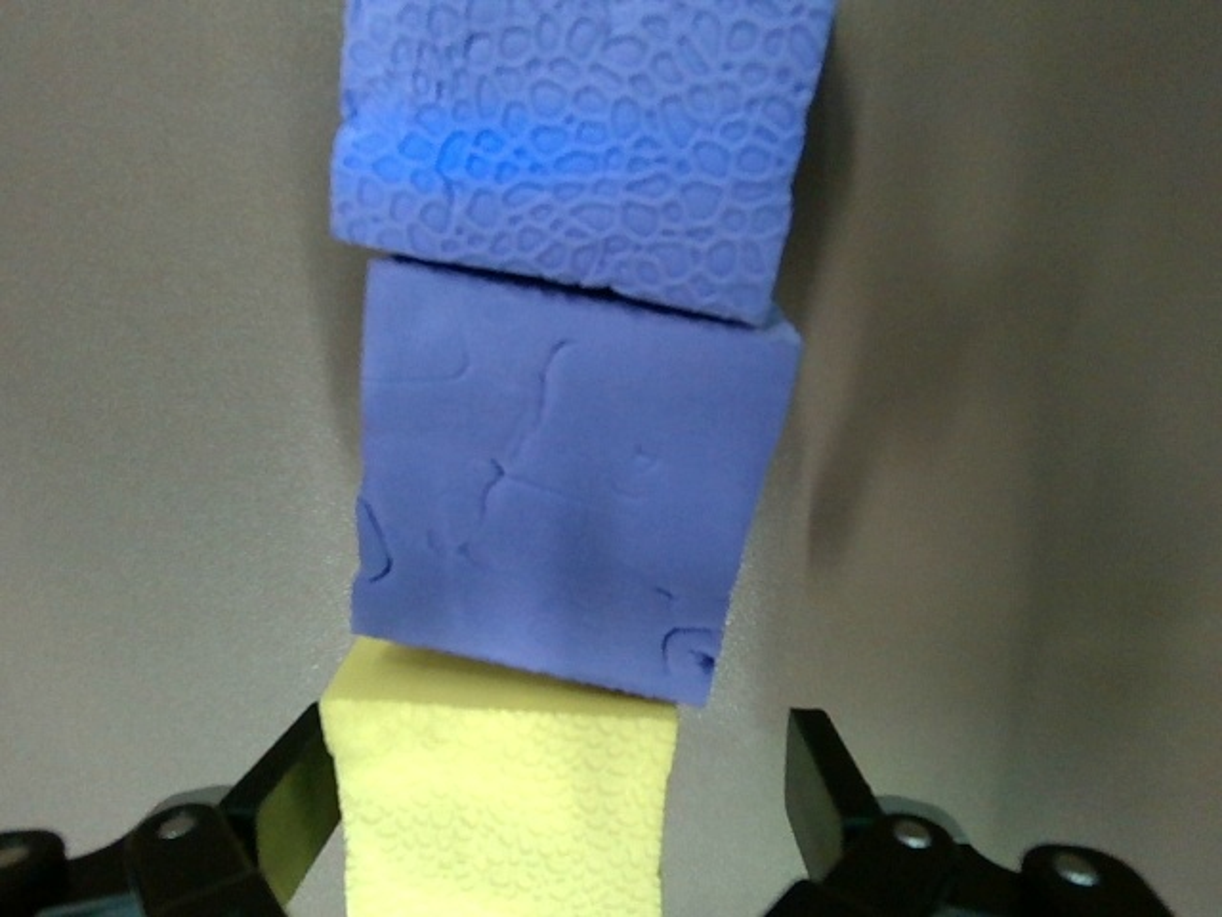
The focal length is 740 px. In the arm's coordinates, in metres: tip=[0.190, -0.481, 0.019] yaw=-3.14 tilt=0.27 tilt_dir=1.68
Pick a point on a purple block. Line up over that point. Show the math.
Purple block: at (569, 444)
Spot straight below the gripper: (570, 746)
Error right in the picture ≈ 0.003 m
Error up in the picture ≈ 0.081 m
Picture right, in the arm's axes = (cos(yaw), sin(yaw)) = (cos(-3.14), sin(-3.14)) = (-1.000, -0.002)
Picture up, in the arm's axes = (-sin(yaw), cos(yaw)) = (0.002, -1.000)
Move = error right * picture right + error up * picture up = 0.003 * (-1.000, -0.002) + 0.081 * (0.002, -1.000) = (-0.003, -0.081) m
Goal = tip + move = (0.190, -0.481) + (-0.003, -0.081) = (0.187, -0.562) m
Distance to move = sqrt((-0.003)^2 + (-0.081)^2) = 0.081 m
Lined up already (within 0.02 m)? 0.081 >= 0.02, so no
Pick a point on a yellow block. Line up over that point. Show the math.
Yellow block: at (503, 791)
Spot straight below the gripper: (570, 746)
Error right in the picture ≈ -0.010 m
Error up in the picture ≈ 0.019 m, after correcting for the viewing angle (in raw pixels, the point is below the landing spot)
Picture right, in the arm's axes = (cos(yaw), sin(yaw)) = (cos(-3.14), sin(-3.14)) = (-1.000, -0.002)
Picture up, in the arm's axes = (-sin(yaw), cos(yaw)) = (0.002, -1.000)
Move = error right * picture right + error up * picture up = -0.010 * (-1.000, -0.002) + 0.019 * (0.002, -1.000) = (0.010, -0.019) m
Goal = tip + move = (0.190, -0.481) + (0.010, -0.019) = (0.200, -0.500) m
Distance to move = sqrt(0.010^2 + (-0.019)^2) = 0.021 m
Lined up already (within 0.02 m)? 0.021 >= 0.02, so no
